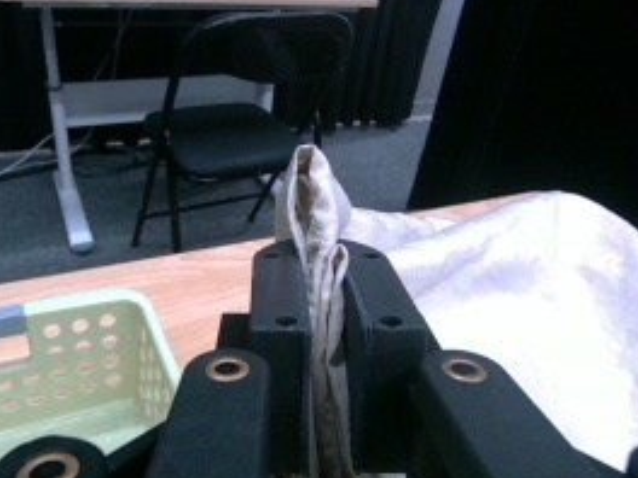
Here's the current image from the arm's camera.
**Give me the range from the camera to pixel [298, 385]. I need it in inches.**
It's 3.0 inches away.

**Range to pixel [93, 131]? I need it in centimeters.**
196.2 centimeters, roughly.

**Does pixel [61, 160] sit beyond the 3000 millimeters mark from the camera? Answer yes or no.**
no

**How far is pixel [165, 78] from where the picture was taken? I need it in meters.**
It's about 1.928 meters away.

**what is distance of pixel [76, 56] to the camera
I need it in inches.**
It's 67.9 inches away.

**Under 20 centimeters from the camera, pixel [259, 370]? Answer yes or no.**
yes

